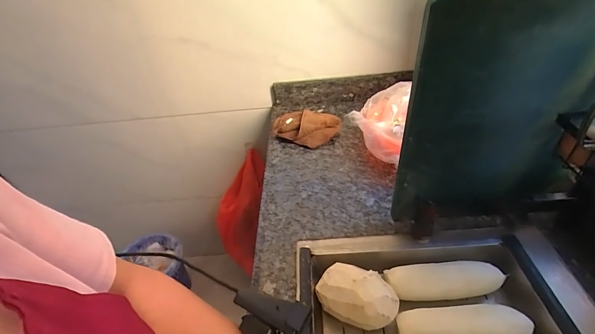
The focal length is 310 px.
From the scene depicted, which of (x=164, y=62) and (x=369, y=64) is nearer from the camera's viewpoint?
(x=164, y=62)

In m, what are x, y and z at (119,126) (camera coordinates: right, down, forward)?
(-0.621, -0.140, 1.082)

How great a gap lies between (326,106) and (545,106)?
0.625 m

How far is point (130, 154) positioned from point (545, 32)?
1.216 meters

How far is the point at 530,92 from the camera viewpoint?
1.330ft

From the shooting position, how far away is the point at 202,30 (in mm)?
829

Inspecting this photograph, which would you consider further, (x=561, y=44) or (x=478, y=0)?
(x=561, y=44)

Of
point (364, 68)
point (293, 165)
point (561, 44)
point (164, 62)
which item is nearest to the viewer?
point (561, 44)

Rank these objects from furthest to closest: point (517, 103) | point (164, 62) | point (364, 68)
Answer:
point (364, 68), point (164, 62), point (517, 103)

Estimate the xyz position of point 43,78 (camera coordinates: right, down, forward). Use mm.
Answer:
(-838, -293, 1024)

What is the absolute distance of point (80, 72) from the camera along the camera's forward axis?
3.329ft

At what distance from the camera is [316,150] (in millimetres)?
809

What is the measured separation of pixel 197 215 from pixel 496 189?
1098 mm

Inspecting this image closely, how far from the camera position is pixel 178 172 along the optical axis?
122.3 centimetres

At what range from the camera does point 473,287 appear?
512 mm

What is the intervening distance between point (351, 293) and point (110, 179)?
1.080 m

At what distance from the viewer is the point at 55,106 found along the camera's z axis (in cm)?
105.2

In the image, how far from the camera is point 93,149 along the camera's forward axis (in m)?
1.129

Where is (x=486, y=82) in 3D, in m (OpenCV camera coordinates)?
(0.241, -0.107, 0.394)

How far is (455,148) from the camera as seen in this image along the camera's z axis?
468mm

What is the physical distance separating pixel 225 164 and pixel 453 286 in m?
0.889

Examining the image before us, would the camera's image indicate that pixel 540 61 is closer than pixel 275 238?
Yes

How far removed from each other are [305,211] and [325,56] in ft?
1.971
